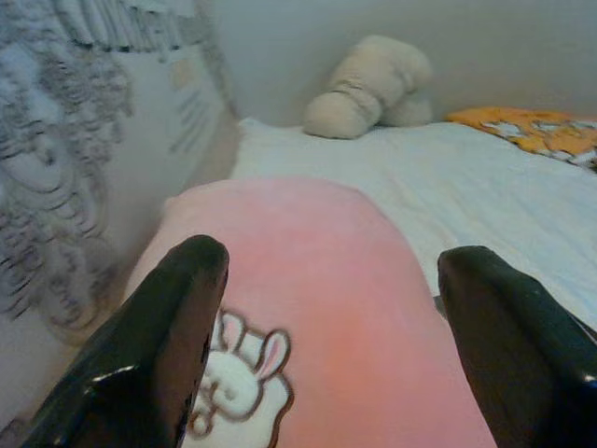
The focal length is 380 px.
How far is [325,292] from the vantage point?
24.4 cm

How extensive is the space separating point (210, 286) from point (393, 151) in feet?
2.983

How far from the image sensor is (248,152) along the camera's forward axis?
93.8 centimetres

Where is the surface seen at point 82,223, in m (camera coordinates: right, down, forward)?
(-0.138, -0.002, 0.240)

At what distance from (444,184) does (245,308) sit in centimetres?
64.1

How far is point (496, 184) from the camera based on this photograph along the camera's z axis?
769 millimetres

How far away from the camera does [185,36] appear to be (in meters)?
0.689

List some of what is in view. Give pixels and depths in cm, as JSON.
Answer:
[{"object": "small white rabbit design", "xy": [238, 386], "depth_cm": 19.5}]

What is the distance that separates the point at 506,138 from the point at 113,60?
1038mm

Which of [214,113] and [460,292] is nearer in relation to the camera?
[460,292]

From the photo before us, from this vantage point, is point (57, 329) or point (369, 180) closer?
point (57, 329)

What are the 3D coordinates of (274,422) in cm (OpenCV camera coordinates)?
(-1.3, 9.5, 18.6)

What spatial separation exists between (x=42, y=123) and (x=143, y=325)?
0.211 metres

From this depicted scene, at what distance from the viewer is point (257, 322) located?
219mm

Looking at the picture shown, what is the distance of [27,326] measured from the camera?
17.9 centimetres

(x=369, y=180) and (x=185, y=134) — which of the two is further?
(x=369, y=180)

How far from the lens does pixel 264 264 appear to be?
0.261 meters

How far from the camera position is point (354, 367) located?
20.7cm
